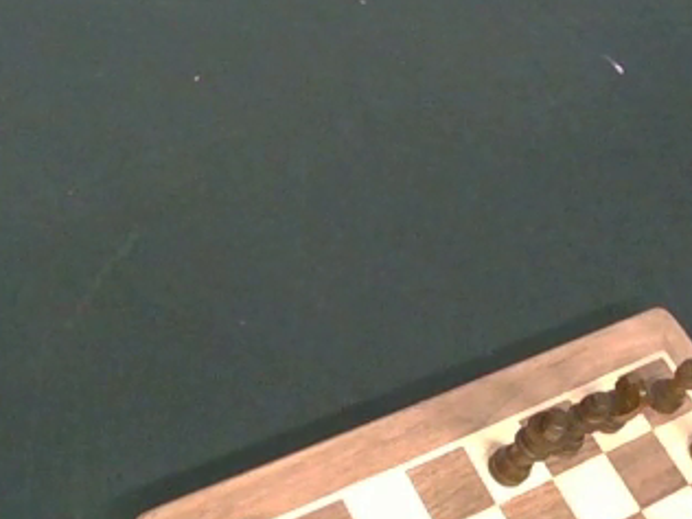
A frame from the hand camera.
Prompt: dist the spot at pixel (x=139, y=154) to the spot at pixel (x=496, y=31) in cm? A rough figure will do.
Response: 26 centimetres

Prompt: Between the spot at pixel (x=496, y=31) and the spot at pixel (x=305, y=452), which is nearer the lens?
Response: The spot at pixel (x=305, y=452)

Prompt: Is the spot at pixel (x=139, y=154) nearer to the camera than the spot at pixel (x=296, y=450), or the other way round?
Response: The spot at pixel (x=296, y=450)

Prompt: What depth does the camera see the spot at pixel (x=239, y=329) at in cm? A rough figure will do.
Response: 41 centimetres

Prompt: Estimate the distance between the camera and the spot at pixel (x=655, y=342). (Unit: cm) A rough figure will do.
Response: 43 centimetres

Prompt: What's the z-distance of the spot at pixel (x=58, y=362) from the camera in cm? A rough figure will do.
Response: 38 centimetres

